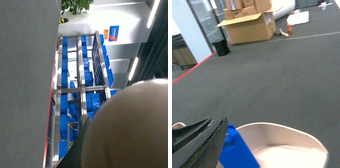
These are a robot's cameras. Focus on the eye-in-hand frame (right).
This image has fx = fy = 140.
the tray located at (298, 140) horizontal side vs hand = right
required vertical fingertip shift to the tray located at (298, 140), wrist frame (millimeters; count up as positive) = -136
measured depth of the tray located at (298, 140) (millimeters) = 249
